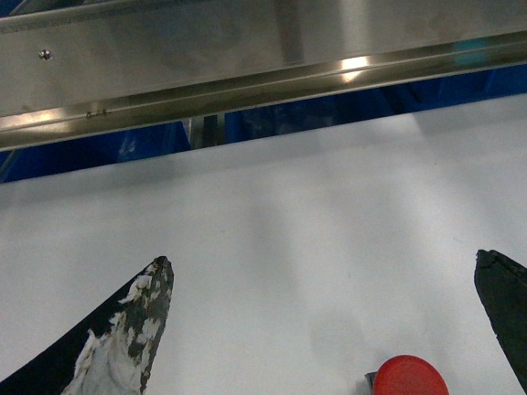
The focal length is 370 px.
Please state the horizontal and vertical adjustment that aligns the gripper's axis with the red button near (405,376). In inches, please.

1.9 in to the right, 4.3 in down

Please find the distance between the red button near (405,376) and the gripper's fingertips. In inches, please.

~4.9 in

